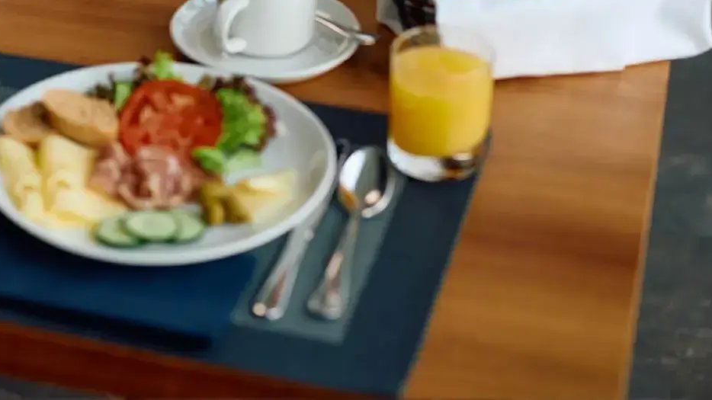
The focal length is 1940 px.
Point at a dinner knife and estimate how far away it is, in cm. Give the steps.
Position in the image: (293, 256)
Endpoints: (263, 318), (350, 145)
Size in the image = √((350 − 263)² + (318 − 145)²) = 194 px
Physical size ≈ 13.6 cm
Distance = focal length × physical size ÷ size in the image = 1940 × 13.6 ÷ 194 = 136.0 cm
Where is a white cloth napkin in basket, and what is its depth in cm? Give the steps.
Position in the image: (584, 14)
Endpoints: (380, 20), (710, 11)
Size in the image = √((710 − 380)² + (20 − 11)²) = 330 px
Physical size ≈ 27.4 cm
Distance = focal length × physical size ÷ size in the image = 1940 × 27.4 ÷ 330 = 161.1 cm
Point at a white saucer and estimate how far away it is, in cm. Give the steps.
Position in the image: (262, 68)
Endpoints: (171, 35), (354, 49)
Size in the image = √((354 − 171)² + (49 − 35)²) = 184 px
Physical size ≈ 15.5 cm
Distance = focal length × physical size ÷ size in the image = 1940 × 15.5 ÷ 184 = 163.4 cm
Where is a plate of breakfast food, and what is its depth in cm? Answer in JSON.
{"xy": [155, 161], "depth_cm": 141.7}
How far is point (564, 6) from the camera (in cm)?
158.1
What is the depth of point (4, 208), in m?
1.384
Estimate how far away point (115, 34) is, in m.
1.673
